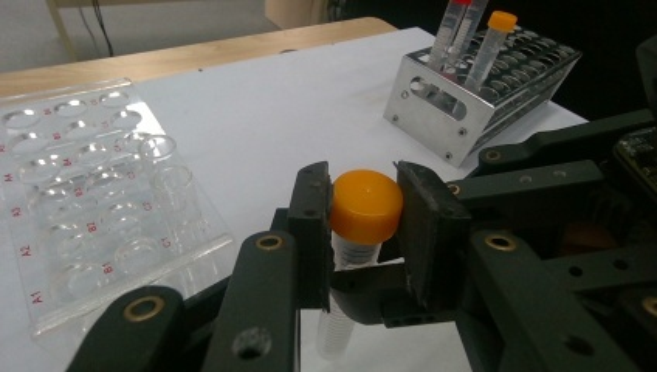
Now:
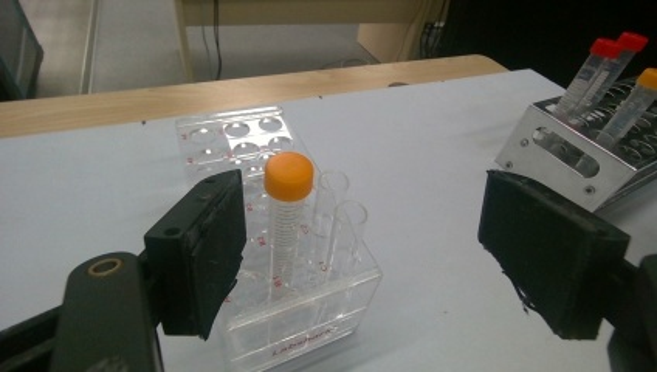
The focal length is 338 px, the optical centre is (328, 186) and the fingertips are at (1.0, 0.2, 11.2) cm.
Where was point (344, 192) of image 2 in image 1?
[171, 159]
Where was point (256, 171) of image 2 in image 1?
[88, 150]
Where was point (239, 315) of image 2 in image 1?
[51, 314]
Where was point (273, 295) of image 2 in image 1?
[101, 283]
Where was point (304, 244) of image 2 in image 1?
[146, 221]
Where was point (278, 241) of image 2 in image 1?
[107, 223]
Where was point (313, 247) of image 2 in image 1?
[158, 223]
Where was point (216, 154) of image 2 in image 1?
[40, 137]
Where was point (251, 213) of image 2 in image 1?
[81, 197]
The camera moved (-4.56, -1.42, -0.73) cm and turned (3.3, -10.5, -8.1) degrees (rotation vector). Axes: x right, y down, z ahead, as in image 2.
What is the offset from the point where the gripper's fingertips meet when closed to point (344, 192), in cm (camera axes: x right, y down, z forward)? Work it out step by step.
Same point in image 1: (171, 159)
Lens distortion: small
Corrected for the turn = (171, 159) rotated by (-3.3, 10.5, 8.1) degrees = (245, 163)
Parallax in x = 245 - 344 = -99 px
Pixels from centre = 245 - 328 = -83 px
Depth = (focal length · move right - pixels from centre · move ahead) / parallax = (338 · (-4.56) - (-83) · (-0.73)) / (-99) = (-1541.28 - 60.59) / (-99) = -1601.87 / (-99) = 16.2 cm
Right of the camera = (x - centre x) · depth / focal length = (344 - 328) · 16.2 / 338 = 0.8 cm
Down from the camera = (y - centre y) · depth / focal length = (192 - 186) · 16.2 / 338 = 0.3 cm
From the fingertips = (right, down, depth) - fingertips = (0.8, 0.3, 16.2) - (1.0, 0.2, 11.2) = (-0.2, 0.1, 5.0) cm
If I closed now, would that point be between the fingertips? no
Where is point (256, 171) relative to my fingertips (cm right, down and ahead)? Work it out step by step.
Same point in image 1: (88, 150)
Lens distortion: small
Corrected for the turn = (88, 150) rotated by (-3.3, 10.5, 8.1) degrees = (177, 146)
Parallax in x = 177 - 256 = -79 px
Pixels from centre = 177 - 328 = -151 px
Depth = (focal length · move right - pixels from centre · move ahead) / parallax = (338 · (-4.56) - (-151) · (-0.73)) / (-79) = (-1541.28 - 110.23) / (-79) = -1651.51 / (-79) = 20.9 cm
Right of the camera = (x - centre x) · depth / focal length = (256 - 328) · 20.9 / 338 = -4.5 cm
Down from the camera = (y - centre y) · depth / focal length = (171 - 186) · 20.9 / 338 = -0.9 cm
From the fingertips = (right, down, depth) - fingertips = (-4.5, -0.9, 20.9) - (1.0, 0.2, 11.2) = (-5.5, -1.1, 9.7) cm
If I closed now, would that point be between the fingertips? no
